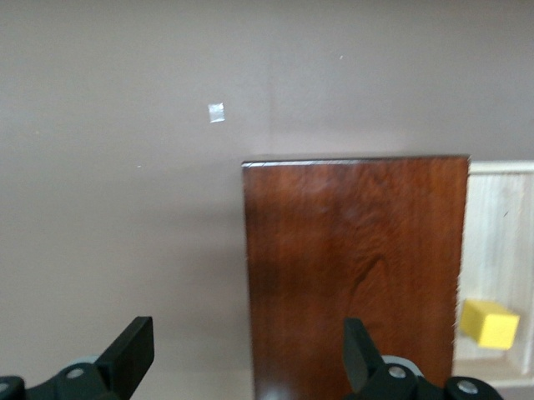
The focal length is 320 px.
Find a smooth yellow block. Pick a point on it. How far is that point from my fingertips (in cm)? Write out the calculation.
Where the fingertips would meet: at (249, 325), depth ≈ 16.4 cm
Smooth yellow block: at (486, 321), depth ≈ 44.4 cm
Forward = object depth - fingertip depth = 44.4 - 16.4 = 28.0 cm
Right of the fingertips ≈ 31.1 cm
Down from the fingertips ≈ 10.1 cm
Straight-line distance = sqrt(forward^2 + right^2 + down^2) = sqrt(28.0^2 + 31.1^2 + 10.1^2) = 43.0 cm
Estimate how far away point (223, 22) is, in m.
0.528
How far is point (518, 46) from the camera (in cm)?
53.5
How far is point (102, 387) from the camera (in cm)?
10.2
